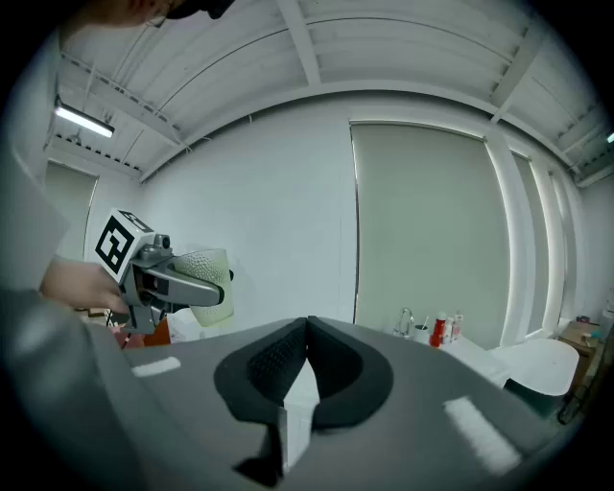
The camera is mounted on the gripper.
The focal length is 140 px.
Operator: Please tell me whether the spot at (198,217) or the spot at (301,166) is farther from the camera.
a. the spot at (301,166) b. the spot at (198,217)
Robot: b
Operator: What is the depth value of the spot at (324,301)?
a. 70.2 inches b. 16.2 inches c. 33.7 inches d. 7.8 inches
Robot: c
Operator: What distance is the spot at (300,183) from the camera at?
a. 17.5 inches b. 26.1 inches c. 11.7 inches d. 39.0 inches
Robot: d
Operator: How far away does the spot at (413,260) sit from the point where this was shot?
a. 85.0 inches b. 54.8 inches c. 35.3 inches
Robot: c
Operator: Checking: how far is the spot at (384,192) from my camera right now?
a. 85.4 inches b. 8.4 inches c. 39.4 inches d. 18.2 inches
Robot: c
